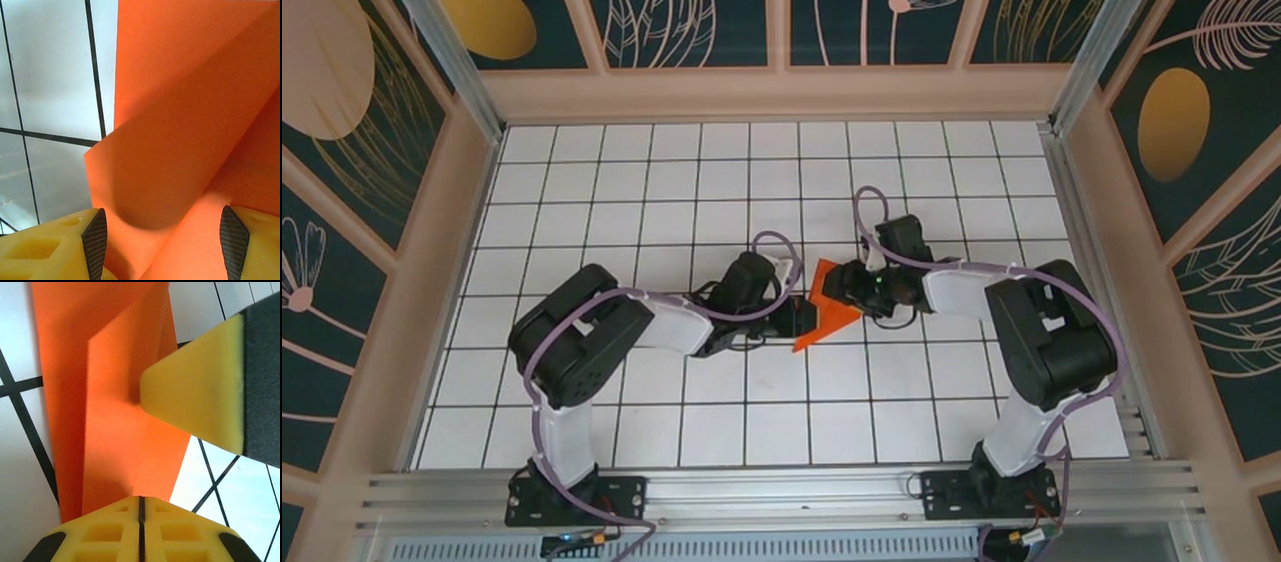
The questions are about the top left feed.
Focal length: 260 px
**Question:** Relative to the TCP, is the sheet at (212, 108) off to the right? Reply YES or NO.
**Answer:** YES

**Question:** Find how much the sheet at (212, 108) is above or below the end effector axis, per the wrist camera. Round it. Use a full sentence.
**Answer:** The up/down move of the end effector in its own frame that lines it up with the sheet at (212, 108) is 4 cm up.

